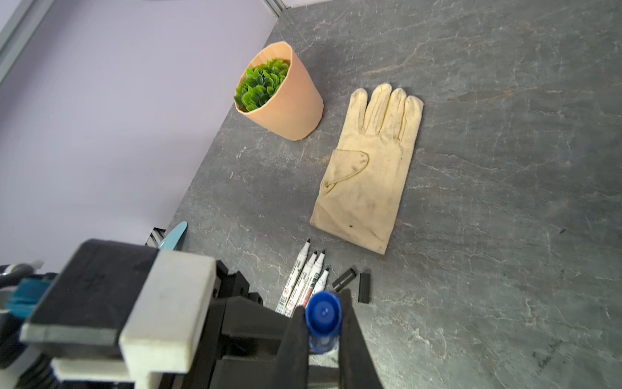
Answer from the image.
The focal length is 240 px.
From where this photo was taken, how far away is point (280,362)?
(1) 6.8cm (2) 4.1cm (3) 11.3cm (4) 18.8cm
(1) 6.8cm
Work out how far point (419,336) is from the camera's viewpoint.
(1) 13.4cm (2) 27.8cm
(2) 27.8cm
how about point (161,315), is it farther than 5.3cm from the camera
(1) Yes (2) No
(1) Yes
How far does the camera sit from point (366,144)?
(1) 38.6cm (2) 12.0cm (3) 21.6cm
(1) 38.6cm
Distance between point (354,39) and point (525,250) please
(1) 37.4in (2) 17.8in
(2) 17.8in
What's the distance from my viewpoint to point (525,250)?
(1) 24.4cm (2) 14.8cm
(1) 24.4cm
